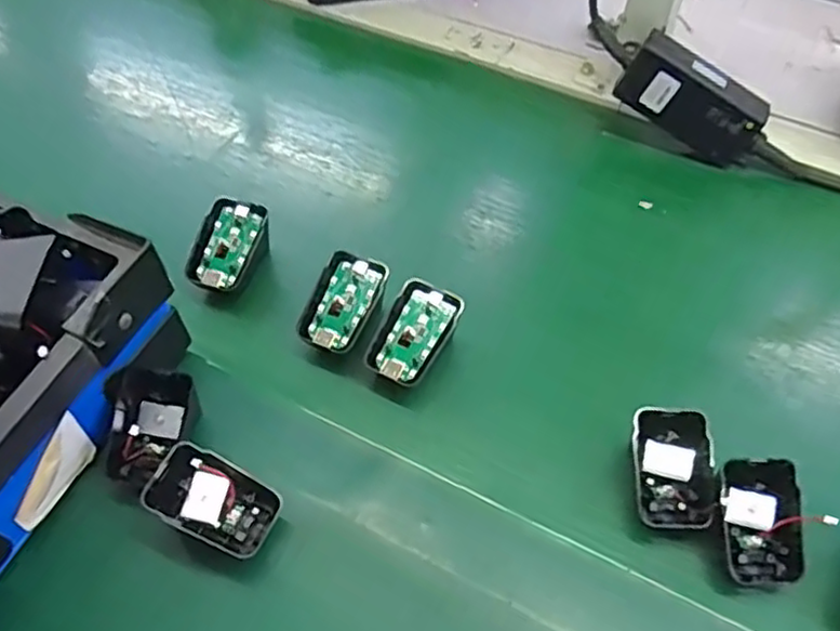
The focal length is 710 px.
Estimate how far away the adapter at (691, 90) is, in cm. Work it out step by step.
Edge pixels: (631, 60), (753, 146)
Real size ~ 11.9 cm
Size in the image = sqrt((753 - 631)**2 + (146 - 60)**2) = 149 px
Depth = focal length * real size / size in the image = 710 * 11.9 / 149 = 56.7 cm
